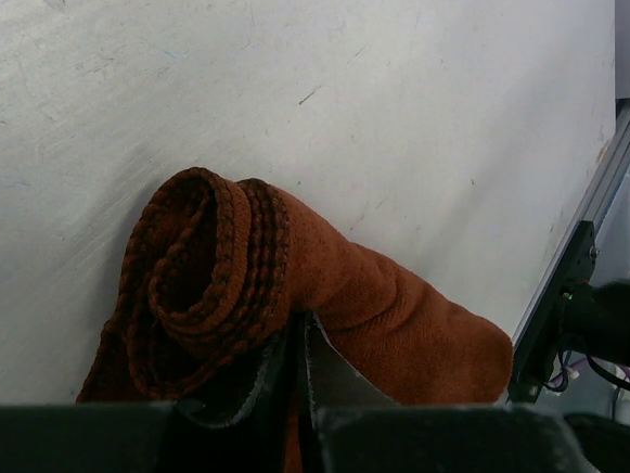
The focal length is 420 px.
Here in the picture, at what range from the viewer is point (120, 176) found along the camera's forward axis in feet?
0.382

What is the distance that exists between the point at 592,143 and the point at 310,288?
0.426 meters

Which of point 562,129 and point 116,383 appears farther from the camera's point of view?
point 562,129

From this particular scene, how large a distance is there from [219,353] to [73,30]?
8.7cm

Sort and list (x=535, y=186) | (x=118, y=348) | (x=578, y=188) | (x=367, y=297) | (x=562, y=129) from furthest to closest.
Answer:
(x=578, y=188)
(x=562, y=129)
(x=535, y=186)
(x=367, y=297)
(x=118, y=348)

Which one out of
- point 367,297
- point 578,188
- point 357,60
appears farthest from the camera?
point 578,188

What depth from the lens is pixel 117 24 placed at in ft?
0.363

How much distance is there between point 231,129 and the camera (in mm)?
138

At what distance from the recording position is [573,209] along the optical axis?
41.4 cm

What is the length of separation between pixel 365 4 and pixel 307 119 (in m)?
0.057

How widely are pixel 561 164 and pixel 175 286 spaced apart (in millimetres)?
367

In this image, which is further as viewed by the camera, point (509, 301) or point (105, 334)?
point (509, 301)

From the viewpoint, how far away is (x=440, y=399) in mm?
164

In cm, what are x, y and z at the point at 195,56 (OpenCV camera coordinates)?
(-3.5, -5.3, 12.6)

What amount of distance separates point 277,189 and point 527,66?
0.251 metres

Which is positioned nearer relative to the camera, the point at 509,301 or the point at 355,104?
the point at 355,104

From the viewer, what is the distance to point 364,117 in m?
0.182

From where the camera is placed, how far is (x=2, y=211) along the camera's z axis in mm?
99

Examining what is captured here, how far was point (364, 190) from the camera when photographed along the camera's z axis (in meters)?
0.189

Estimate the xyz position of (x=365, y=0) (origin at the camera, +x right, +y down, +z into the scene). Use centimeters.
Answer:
(2.1, -9.6, 17.2)

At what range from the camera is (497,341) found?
18.0cm

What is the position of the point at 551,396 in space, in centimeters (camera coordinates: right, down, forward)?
(25.1, 17.0, 43.9)
